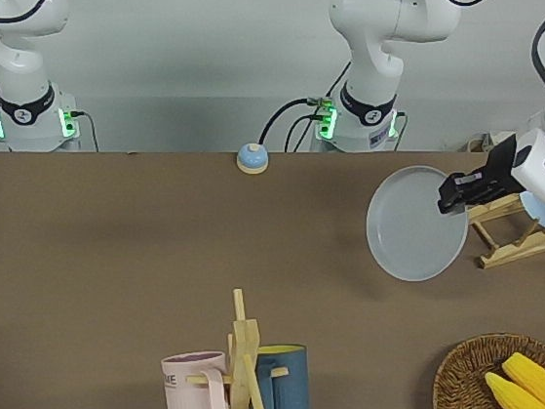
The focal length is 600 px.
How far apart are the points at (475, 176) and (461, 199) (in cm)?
5.4
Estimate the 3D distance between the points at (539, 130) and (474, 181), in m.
0.117
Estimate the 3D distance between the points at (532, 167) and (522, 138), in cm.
5.5
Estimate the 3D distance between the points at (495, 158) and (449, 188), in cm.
7.6
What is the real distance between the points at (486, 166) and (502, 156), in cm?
2.7
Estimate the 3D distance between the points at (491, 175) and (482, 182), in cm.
1.7
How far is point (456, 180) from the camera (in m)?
0.847
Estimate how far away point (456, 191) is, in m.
0.847
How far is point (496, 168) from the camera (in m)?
0.813
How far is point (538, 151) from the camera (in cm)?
73.9
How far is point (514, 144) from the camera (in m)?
0.797
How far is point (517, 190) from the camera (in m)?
0.819
